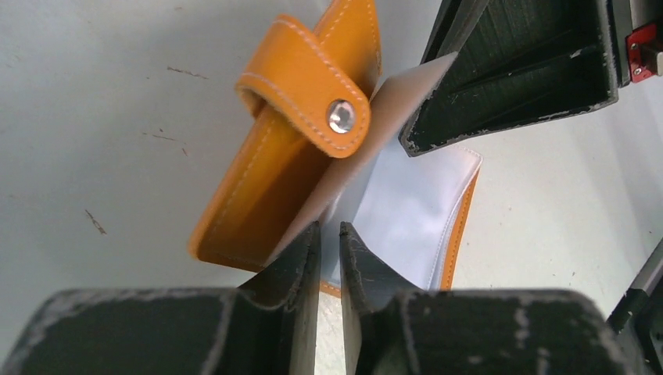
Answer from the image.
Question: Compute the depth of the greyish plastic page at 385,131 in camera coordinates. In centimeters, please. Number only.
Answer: 11.0

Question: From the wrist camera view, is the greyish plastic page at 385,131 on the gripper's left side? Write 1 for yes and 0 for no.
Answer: 0

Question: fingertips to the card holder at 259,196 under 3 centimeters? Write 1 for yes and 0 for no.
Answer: 0

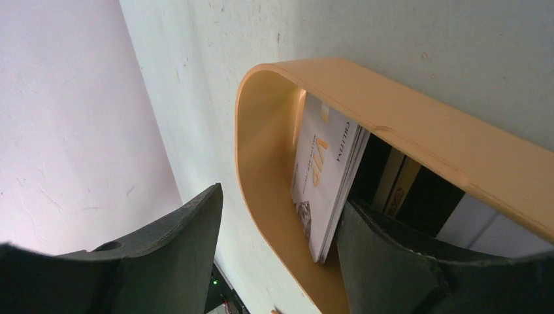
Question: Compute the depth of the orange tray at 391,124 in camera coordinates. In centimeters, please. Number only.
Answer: 7.8

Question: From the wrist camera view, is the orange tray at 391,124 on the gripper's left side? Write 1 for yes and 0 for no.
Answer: 0

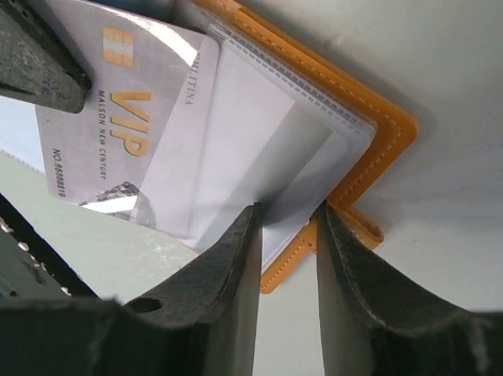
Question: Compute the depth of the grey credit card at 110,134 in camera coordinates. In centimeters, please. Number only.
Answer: 14.9

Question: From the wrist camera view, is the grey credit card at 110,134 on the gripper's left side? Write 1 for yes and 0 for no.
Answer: 1

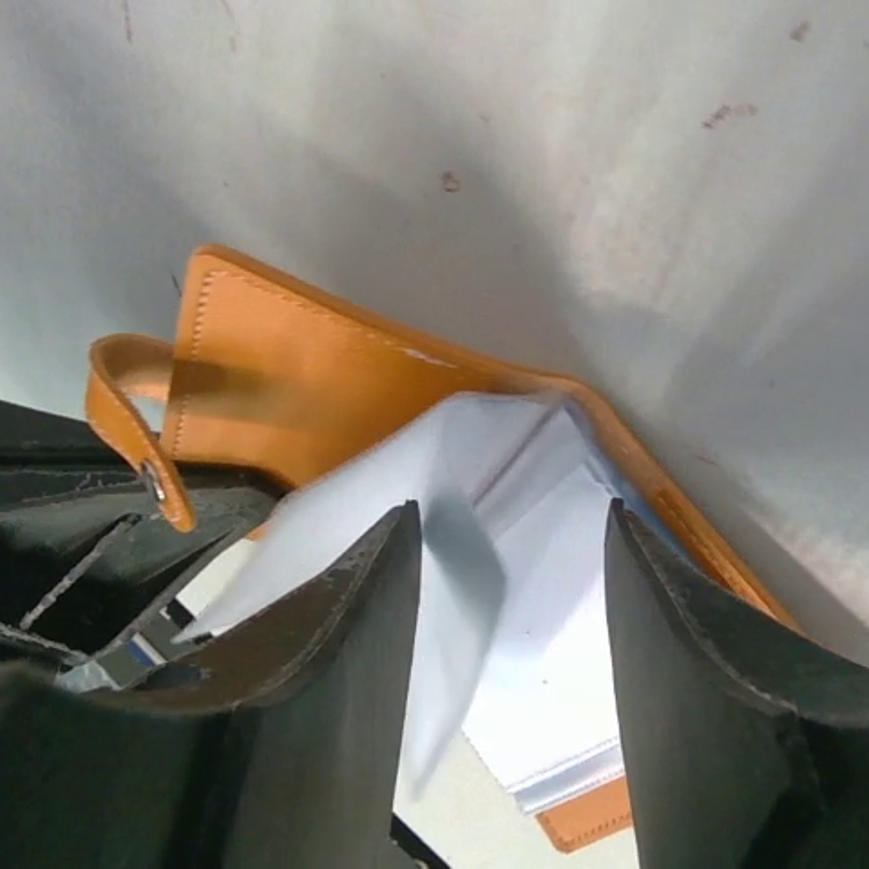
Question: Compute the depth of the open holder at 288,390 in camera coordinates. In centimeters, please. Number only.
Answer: 16.1

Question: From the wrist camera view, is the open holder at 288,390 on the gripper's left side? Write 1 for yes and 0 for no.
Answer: 1

